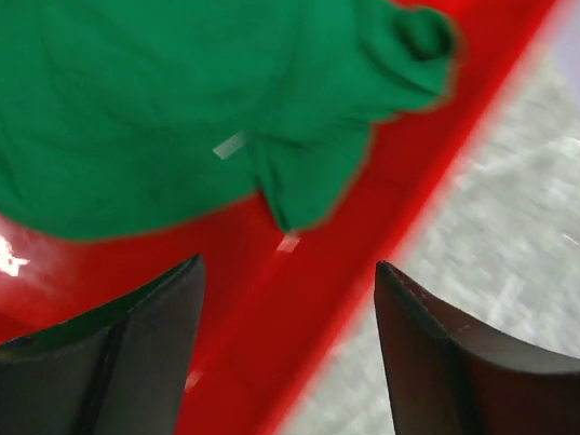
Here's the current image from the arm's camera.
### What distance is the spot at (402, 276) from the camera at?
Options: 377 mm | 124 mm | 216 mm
124 mm

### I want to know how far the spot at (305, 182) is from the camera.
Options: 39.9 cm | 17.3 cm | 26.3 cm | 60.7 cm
26.3 cm

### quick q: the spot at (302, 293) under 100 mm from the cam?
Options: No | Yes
No

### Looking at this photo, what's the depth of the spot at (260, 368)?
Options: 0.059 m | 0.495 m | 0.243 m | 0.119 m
0.243 m

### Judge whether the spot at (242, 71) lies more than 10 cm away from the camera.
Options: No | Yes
Yes

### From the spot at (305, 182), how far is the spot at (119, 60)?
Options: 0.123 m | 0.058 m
0.123 m

